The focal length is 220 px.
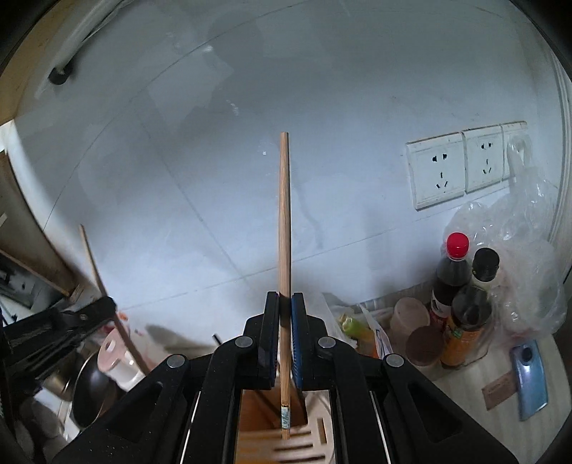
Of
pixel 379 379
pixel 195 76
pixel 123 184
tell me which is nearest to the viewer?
pixel 379 379

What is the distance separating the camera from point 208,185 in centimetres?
27.1

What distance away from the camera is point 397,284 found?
0.361 meters

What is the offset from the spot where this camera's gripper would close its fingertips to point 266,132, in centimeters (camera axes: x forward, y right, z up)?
(10.3, -2.2, 16.5)

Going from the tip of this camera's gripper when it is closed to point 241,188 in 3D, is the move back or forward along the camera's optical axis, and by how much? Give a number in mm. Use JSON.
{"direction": "forward", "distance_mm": 144}

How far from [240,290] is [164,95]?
33.3 centimetres

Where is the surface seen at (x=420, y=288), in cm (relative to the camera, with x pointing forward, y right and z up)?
(36.7, 26.7, -9.1)

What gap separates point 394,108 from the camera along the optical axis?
0.203 m

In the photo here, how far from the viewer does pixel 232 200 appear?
0.283 m

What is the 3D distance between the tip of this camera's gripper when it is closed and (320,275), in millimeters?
230

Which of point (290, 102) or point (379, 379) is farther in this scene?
point (290, 102)

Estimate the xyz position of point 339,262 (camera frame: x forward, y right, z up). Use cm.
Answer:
(33.6, 8.5, -3.1)

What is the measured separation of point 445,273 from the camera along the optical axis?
0.884 ft

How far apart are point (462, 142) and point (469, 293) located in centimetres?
20.8

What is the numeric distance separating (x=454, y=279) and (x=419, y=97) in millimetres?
259

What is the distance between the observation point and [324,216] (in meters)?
0.293

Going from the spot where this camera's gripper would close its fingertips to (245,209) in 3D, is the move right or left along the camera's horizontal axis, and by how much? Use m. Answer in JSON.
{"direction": "left", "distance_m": 0.054}

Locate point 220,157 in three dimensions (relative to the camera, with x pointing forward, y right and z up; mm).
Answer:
(250, -80, 106)

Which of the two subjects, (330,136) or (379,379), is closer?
(379,379)

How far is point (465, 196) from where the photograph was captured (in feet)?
0.830

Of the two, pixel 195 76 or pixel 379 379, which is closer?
pixel 379 379

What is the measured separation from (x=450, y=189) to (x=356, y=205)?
154mm

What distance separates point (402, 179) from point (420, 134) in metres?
0.069

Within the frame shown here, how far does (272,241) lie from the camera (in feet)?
1.044

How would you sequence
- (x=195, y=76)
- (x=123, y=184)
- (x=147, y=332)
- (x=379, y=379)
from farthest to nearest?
(x=147, y=332) > (x=123, y=184) > (x=195, y=76) > (x=379, y=379)

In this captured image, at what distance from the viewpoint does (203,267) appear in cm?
35.2

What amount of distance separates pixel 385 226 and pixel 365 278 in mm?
103
